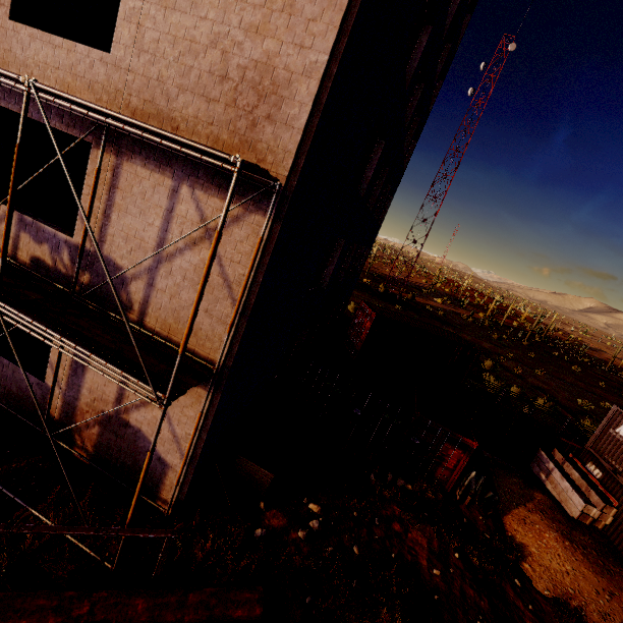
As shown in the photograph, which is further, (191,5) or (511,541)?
(511,541)

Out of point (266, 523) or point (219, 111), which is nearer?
point (219, 111)

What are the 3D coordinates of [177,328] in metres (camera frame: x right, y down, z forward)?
(-2.98, 0.37, 7.22)

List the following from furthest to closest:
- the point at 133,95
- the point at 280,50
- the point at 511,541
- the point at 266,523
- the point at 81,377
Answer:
1. the point at 511,541
2. the point at 266,523
3. the point at 81,377
4. the point at 133,95
5. the point at 280,50

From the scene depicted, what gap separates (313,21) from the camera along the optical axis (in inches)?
217

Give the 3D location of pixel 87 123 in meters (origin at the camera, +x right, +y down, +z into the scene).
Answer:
(-4.90, -4.10, 7.01)

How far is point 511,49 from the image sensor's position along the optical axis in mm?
63786

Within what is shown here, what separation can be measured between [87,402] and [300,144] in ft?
26.5

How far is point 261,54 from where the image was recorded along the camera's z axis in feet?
19.1

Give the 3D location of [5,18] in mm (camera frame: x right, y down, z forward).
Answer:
(-6843, -6547, 7147)

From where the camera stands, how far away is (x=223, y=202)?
647 cm

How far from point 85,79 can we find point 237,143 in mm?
3881

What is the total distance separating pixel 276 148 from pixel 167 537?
7.49 metres

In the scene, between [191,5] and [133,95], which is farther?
[133,95]

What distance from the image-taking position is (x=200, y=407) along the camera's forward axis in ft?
24.3

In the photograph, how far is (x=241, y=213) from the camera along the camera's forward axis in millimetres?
6403

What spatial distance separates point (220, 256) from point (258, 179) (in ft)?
5.55

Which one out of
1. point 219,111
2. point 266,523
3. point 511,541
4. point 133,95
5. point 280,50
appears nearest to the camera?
point 280,50

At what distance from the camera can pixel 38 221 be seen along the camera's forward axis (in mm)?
7823

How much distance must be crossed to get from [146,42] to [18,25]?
3421 millimetres

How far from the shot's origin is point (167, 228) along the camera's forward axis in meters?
6.90

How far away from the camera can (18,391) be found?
29.2ft

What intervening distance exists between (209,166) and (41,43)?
5.09m
